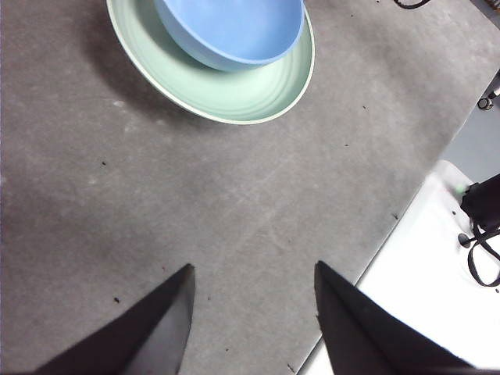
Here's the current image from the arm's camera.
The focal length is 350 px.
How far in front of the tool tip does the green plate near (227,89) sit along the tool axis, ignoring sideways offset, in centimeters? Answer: About 29.4 cm along the axis.
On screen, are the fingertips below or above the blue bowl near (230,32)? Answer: The fingertips appear below the blue bowl near (230,32) in the picture.
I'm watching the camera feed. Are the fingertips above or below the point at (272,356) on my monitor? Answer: The fingertips appear above the point at (272,356) in the picture.
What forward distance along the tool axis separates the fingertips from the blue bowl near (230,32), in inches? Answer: I'd say 12.4 in.
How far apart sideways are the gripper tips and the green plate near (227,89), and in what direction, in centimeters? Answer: It comes to 3.2 cm left.
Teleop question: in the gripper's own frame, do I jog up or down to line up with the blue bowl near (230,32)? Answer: It's up in the gripper's frame.
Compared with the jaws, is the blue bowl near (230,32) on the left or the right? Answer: I'm going with left.
